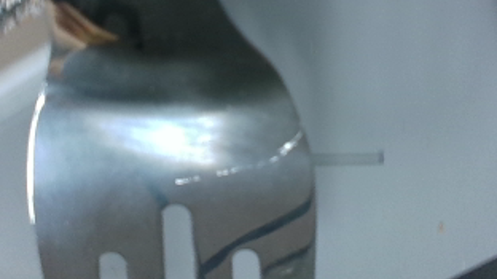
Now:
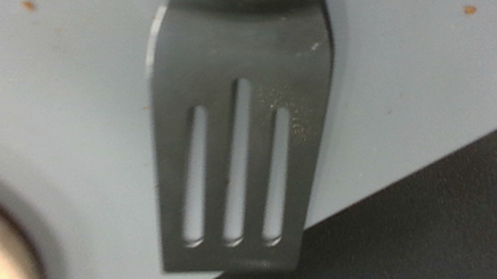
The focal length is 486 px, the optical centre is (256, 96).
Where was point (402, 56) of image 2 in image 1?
[406, 250]
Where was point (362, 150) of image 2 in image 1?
out of view
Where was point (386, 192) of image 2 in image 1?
out of view
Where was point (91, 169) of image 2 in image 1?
out of view
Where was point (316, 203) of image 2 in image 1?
out of view
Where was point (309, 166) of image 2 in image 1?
out of view
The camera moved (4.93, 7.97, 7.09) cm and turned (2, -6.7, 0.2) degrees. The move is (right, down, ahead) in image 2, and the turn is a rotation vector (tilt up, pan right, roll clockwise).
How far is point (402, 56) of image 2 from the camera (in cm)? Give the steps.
Match in image 1: (406, 250)
Lens distortion: small
With the camera's turn undone = (406, 250) rotated by (-2, 6.7, -0.2) degrees = (474, 276)
Shift in y = 276 - 56 = 220 px
Pixels from centre = 276 - 96 = 180 px
Depth = (focal length * move down - pixels from centre * move ahead) / shift = (486 * 7.97 - 180 * 7.09) / 220 = (3873.42 - 1276.2) / 220 = 2597.22 / 220 = 11.8 cm
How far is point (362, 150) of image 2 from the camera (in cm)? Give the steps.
Match in image 1: out of view, so can't triangulate
Depth by eye: about 13.5 cm
